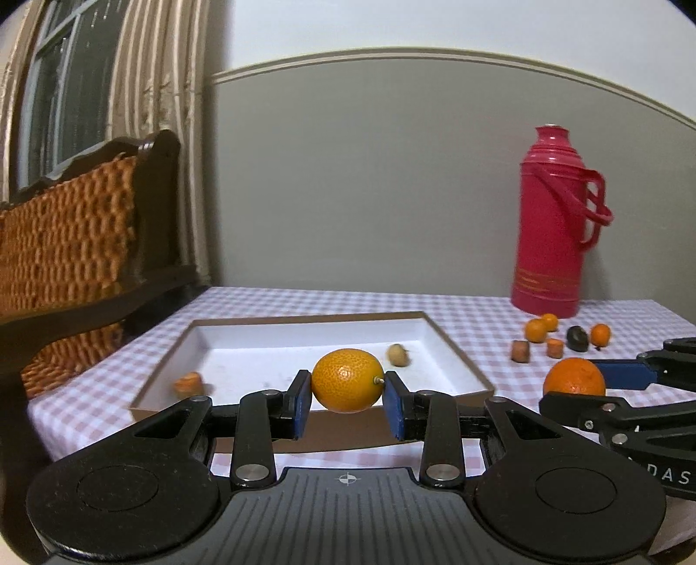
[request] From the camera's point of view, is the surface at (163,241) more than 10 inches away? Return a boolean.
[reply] True
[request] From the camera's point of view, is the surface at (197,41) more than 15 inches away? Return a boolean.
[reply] True
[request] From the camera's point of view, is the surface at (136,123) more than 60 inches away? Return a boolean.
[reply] False
